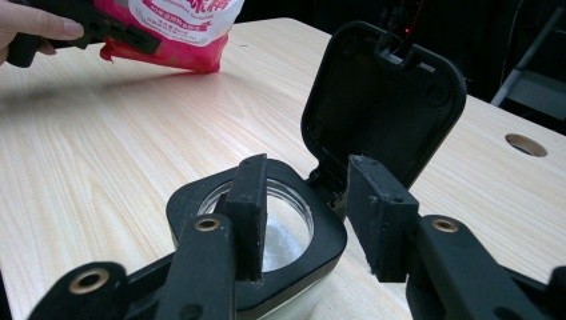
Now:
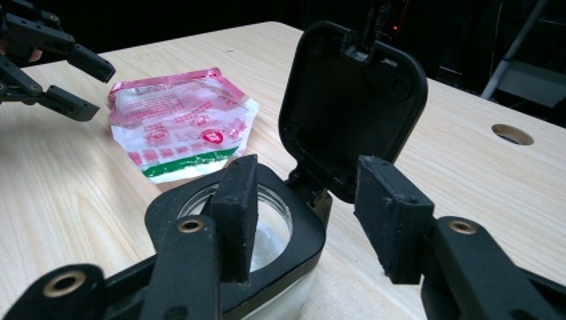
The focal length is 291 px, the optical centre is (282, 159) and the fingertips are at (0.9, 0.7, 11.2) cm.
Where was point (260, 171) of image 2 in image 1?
[280, 169]
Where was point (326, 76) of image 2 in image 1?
[357, 77]
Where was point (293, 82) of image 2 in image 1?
[320, 80]
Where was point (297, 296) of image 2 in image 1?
[311, 297]
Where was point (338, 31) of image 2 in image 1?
[374, 32]
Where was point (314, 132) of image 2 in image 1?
[339, 133]
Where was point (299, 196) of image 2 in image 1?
[320, 196]
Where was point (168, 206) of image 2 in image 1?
[190, 199]
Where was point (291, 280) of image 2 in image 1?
[311, 281]
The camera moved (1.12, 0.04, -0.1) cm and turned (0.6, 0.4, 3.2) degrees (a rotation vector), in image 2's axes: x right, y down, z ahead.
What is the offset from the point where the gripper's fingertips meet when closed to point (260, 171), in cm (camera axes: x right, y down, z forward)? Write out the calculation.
In image 1: (280, 169)
Lens distortion: small
Without the rotation = (280, 169) rotated by (-0.6, -0.4, -3.2) degrees = (279, 172)
Shift in x = 279 − 260 = 19 px
Pixels from centre = 279 − 282 = -3 px
Depth = (focal length × move right − pixels from centre × move ahead) / shift = (291 × 1.12 − (-3) × (-0.1)) / 19 = (325.92 − 0.3) / 19 = 325.62 / 19 = 17.1 cm
Right of the camera = (x − centre x) × depth / focal length = (260 − 282) × 17.1 / 291 = -1.3 cm
Down from the camera = (y − centre y) × depth / focal length = (171 − 159) × 17.1 / 291 = 0.7 cm
From the fingertips = (right, down, depth) − fingertips = (-1.3, 0.7, 17.1) − (0.9, 0.7, 11.2) = (-2.2, 0.0, 5.9) cm
Between the fingers? no
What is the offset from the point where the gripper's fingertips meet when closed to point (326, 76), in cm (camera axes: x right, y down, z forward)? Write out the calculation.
In image 1: (357, 77)
Lens distortion: small
Without the rotation = (357, 77) rotated by (-0.6, -0.4, -3.2) degrees = (350, 76)
Shift in x = 350 − 326 = 24 px
Pixels from centre = 350 − 282 = 68 px
Depth = (focal length × move right − pixels from centre × move ahead) / shift = (291 × 1.12 − 68 × (-0.1)) / 24 = (325.92 − (-6.8)) / 24 = 332.72 / 24 = 13.9 cm
Right of the camera = (x − centre x) × depth / focal length = (326 − 282) × 13.9 / 291 = 2.1 cm
Down from the camera = (y − centre y) × depth / focal length = (76 − 159) × 13.9 / 291 = -4.0 cm
From the fingertips = (right, down, depth) − fingertips = (2.1, -4.0, 13.9) − (0.9, 0.7, 11.2) = (1.2, -4.7, 2.7) cm
Between the fingers? no
